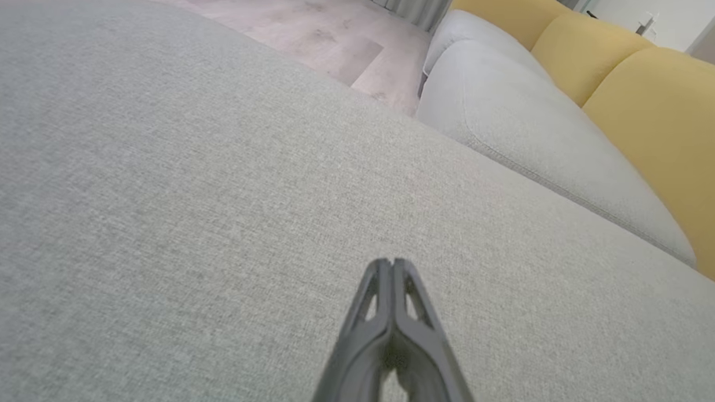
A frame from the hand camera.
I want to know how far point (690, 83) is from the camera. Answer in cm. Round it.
101
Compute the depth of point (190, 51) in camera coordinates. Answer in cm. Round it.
34
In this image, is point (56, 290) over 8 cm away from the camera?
yes
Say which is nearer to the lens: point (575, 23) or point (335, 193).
point (335, 193)
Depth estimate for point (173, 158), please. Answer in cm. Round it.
22
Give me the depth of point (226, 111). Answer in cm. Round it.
27
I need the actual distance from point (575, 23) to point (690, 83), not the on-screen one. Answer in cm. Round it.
120
